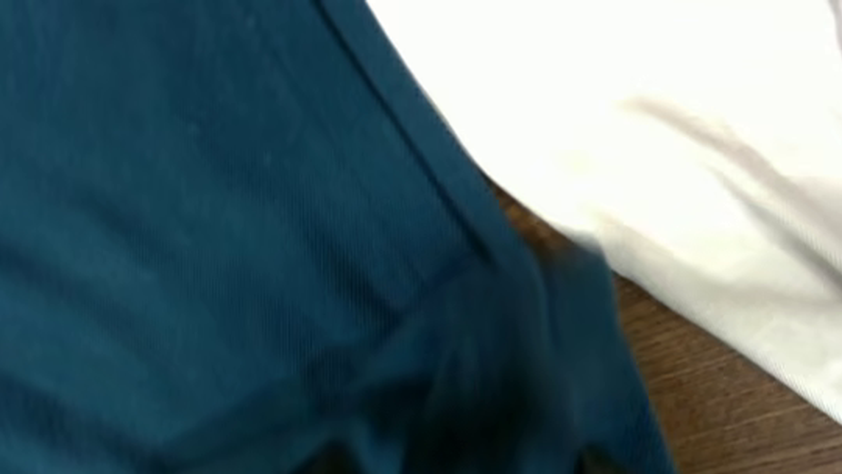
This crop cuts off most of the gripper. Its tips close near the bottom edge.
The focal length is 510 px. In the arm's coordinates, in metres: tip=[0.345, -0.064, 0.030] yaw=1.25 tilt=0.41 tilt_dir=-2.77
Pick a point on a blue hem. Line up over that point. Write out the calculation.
Blue hem: pixel (490, 392)
Spot straight below the gripper: (504, 404)
Error right in the picture ≈ -0.004 m
Error up in the picture ≈ 0.003 m
Picture right, in the arm's axes = (cos(yaw), sin(yaw)) = (cos(1.25), sin(1.25)) = (0.315, 0.949)
Picture up, in the arm's axes = (-sin(yaw), cos(yaw)) = (-0.949, 0.315)
Move = error right · picture right + error up · picture up = -0.004 · (0.315, 0.949) + 0.003 · (-0.949, 0.315) = (-0.004, -0.003) m
New position = tip + move = (0.345, -0.064) + (-0.004, -0.003) = (0.341, -0.067) m
Length of the move = √((-0.004)² + (-0.003)²) = 0.005 m
Lined up to begin with (within 0.02 m)? 0.005 < 0.02, so yes
